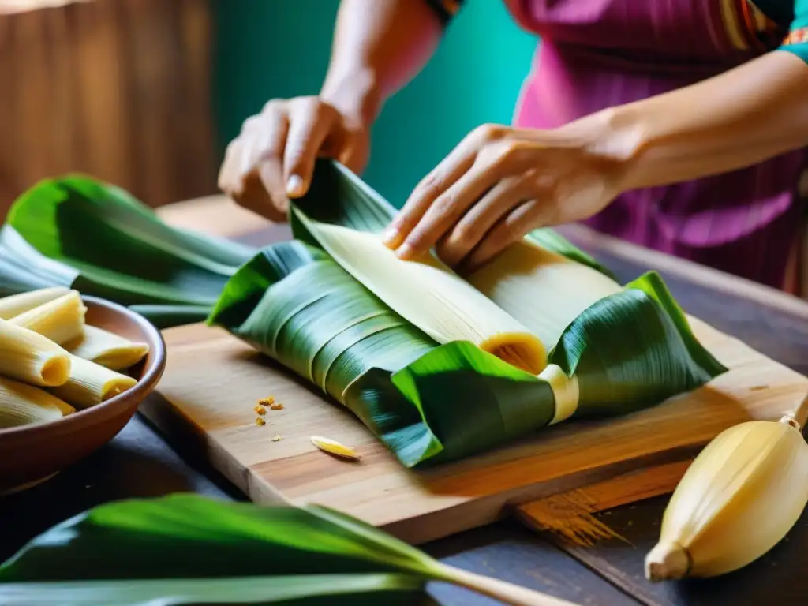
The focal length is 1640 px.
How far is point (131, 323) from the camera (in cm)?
98.5
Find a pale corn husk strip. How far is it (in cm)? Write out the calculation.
Pixel: (432, 297)
Endpoints: (298, 215), (545, 363)
Size in pixels = √((545 − 298)² + (363 − 215)²) = 288 px
True size ≈ 18.0 cm
Distance = focal length × true size / size in pixels = 1640 × 18.0 / 288 = 102.5 cm
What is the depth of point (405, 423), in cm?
94.9
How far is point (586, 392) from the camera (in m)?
0.960
